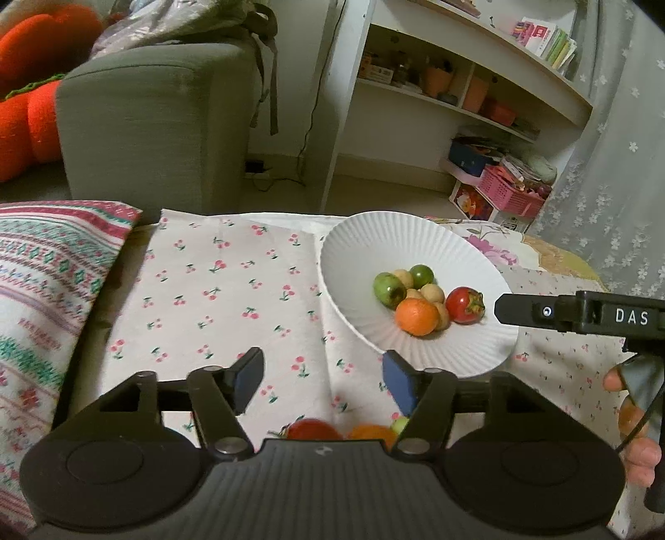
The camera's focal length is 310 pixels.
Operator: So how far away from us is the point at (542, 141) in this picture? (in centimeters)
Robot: 99.8 centimeters
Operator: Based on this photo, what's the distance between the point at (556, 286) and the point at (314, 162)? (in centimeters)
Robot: 78.7 centimeters
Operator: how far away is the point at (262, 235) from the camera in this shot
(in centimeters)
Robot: 33.4 centimeters
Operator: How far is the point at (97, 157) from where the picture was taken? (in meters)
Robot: 0.251 meters
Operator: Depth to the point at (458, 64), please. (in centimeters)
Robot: 85.1 centimeters
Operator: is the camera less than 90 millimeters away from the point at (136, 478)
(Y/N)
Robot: Y
